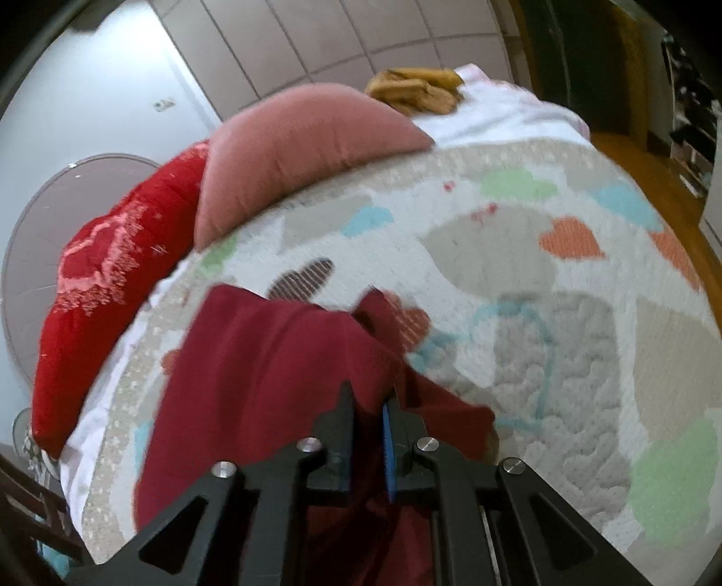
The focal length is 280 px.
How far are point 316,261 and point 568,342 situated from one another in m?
0.245

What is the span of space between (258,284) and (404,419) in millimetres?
272

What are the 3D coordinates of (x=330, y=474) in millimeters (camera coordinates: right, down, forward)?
(-9, 43, 69)

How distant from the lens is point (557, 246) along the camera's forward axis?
0.181 m

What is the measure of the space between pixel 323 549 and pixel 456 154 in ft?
1.457

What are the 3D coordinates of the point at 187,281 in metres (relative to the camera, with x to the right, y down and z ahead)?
(-0.288, -0.063, 0.389)

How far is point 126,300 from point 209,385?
0.456 m

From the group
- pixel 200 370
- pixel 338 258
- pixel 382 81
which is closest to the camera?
pixel 200 370

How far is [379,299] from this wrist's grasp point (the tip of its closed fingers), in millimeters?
66

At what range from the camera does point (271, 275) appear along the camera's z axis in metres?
0.311

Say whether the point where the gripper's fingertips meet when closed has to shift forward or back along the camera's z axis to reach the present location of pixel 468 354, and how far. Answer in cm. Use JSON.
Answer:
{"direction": "forward", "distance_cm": 4.0}

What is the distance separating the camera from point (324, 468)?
0.071 m

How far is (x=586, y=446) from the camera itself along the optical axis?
105mm

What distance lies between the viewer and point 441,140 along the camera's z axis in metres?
0.378

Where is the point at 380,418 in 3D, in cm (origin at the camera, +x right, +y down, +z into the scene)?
(0.7, 3.7, 10.0)

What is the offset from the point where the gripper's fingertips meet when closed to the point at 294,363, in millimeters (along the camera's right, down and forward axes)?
(-36, -14, 10)

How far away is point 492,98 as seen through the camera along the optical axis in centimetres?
46.6

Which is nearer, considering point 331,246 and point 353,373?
point 353,373

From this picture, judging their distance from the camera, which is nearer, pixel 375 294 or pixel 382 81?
pixel 375 294

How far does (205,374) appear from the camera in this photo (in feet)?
0.530

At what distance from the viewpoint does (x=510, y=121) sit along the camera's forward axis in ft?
1.184

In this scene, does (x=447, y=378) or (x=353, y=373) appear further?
(x=447, y=378)

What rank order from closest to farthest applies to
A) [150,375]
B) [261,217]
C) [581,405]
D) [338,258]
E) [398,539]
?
[398,539]
[581,405]
[338,258]
[150,375]
[261,217]

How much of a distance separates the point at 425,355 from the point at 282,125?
1.293 feet

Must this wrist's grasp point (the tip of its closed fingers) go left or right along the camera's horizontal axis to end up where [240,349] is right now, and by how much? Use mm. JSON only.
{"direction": "left", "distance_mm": 77}

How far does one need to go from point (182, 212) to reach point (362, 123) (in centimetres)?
41.5

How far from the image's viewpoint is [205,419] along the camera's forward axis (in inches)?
5.55
